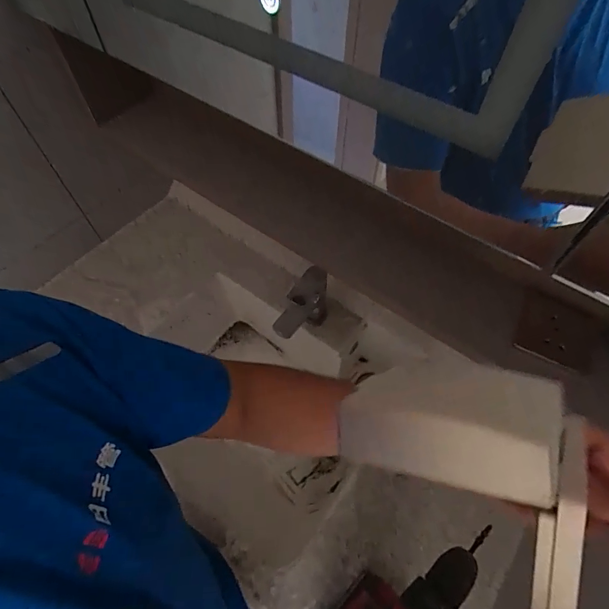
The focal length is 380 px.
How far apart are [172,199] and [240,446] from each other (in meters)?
0.63

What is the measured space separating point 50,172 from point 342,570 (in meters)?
0.87

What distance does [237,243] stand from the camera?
91.0 centimetres

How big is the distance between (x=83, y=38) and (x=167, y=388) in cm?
46.5

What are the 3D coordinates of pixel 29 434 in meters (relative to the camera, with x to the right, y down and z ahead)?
(-0.152, 0.072, 0.211)

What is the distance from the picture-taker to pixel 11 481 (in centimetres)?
19.4

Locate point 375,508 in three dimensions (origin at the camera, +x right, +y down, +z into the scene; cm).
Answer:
(11.6, 33.4, 62.5)

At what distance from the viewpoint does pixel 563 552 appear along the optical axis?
166 millimetres

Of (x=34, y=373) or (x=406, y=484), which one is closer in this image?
(x=34, y=373)

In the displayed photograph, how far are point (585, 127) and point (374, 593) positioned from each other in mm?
590

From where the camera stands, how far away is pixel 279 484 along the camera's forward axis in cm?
77.3

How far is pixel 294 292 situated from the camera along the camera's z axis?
0.68 m

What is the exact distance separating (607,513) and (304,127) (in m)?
0.41

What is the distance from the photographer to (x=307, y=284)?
27.01 inches

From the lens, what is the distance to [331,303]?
2.647 ft

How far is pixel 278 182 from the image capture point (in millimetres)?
613

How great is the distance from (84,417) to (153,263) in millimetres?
706

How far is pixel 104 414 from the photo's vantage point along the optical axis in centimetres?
25.9

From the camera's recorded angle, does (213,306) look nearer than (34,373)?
No

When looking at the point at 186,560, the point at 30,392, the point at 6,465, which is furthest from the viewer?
the point at 186,560

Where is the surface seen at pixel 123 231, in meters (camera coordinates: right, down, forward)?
(-0.447, -0.181, 0.945)

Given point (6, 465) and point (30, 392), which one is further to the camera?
point (30, 392)

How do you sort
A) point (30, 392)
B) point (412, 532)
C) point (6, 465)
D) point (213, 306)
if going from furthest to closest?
point (213, 306)
point (412, 532)
point (30, 392)
point (6, 465)
